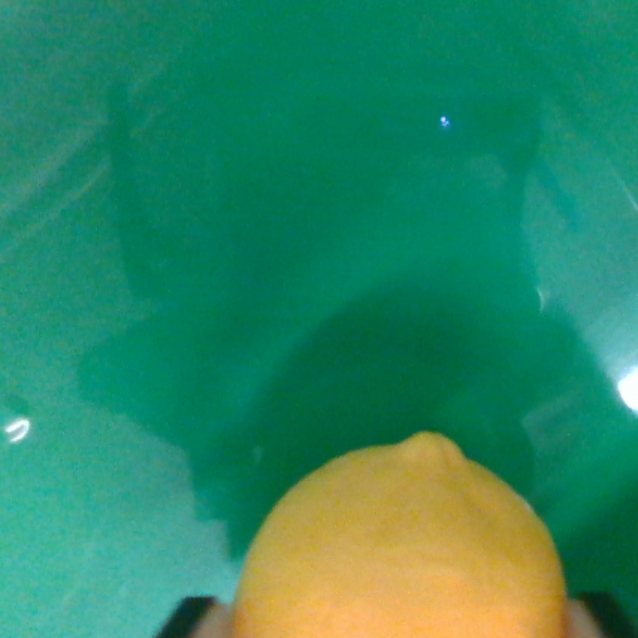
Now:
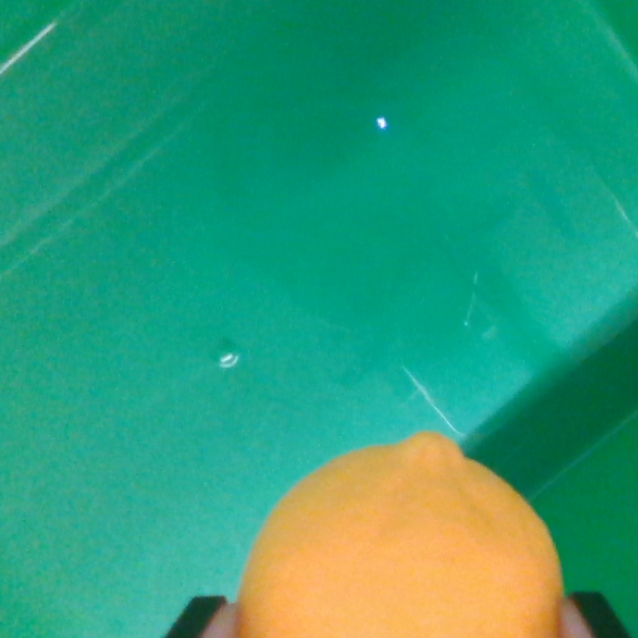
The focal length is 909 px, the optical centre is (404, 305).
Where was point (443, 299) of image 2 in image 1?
[442, 308]
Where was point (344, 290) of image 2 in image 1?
[245, 290]
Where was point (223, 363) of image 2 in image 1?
[2, 437]
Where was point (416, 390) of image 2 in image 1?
hidden
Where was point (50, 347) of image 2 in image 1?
out of view
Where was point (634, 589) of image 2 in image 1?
out of view
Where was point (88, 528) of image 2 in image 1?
out of view
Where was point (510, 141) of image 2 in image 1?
out of view
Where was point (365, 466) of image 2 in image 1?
moved
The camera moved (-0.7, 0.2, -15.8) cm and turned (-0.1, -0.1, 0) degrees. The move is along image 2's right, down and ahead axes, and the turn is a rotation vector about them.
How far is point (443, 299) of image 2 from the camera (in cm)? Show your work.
Same point in image 1: (442, 308)
Lens distortion: small
Corrected for the turn = (442, 308) rotated by (0.1, 0.1, 0) degrees = (444, 306)
Disparity in y = 306 - 299 = 7 px, too small to triangulate
Depth ~ 32.3 cm
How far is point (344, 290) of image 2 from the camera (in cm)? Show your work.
Same point in image 1: (245, 290)
Lens distortion: small
Corrected for the turn = (245, 290) rotated by (0.1, 0.1, 0) degrees = (247, 288)
Disparity in x = 247 - 344 = -97 px
Pixels from centre = 247 - 404 = -157 px
Depth = (focal length * move right - pixels from centre * move ahead) / disparity = (909 * (-0.7) - (-157) * (-15.8)) / (-97) = (-636.3 - 2480.6) / (-97) = -3116.9 / (-97) = 32.1 cm
